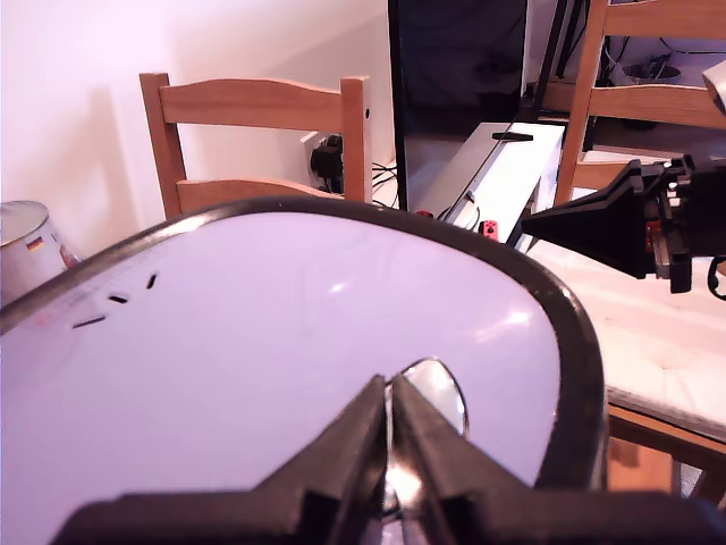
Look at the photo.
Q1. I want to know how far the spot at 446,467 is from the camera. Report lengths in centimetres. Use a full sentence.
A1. The spot at 446,467 is at a depth of 8.5 cm.

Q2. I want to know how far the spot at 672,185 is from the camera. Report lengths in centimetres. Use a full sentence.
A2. The spot at 672,185 is at a depth of 31.6 cm.

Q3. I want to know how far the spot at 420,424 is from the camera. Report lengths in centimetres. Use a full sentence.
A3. The spot at 420,424 is at a depth of 10.1 cm.

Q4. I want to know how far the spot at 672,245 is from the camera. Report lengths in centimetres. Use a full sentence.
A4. The spot at 672,245 is at a depth of 30.5 cm.

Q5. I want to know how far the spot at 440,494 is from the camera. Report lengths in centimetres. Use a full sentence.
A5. The spot at 440,494 is at a depth of 7.6 cm.

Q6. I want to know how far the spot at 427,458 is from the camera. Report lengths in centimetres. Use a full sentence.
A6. The spot at 427,458 is at a depth of 8.8 cm.

